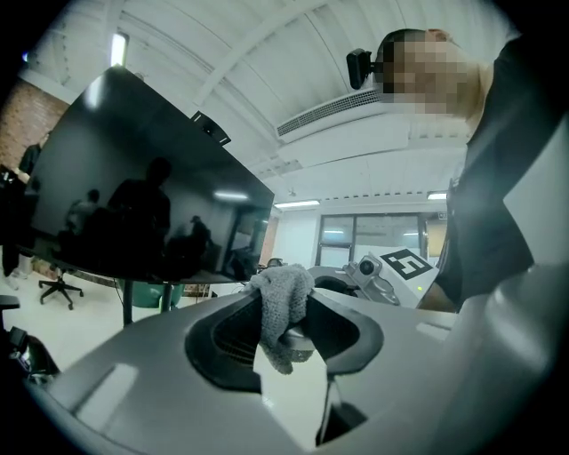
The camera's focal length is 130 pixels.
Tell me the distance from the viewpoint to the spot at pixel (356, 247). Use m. 3.26 m.
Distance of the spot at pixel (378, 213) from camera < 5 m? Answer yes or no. Yes.
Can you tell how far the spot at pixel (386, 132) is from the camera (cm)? 110 cm.
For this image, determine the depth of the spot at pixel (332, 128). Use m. 1.28 m.
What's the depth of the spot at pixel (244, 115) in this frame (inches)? 62 in.
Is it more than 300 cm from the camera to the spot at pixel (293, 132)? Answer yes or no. No.
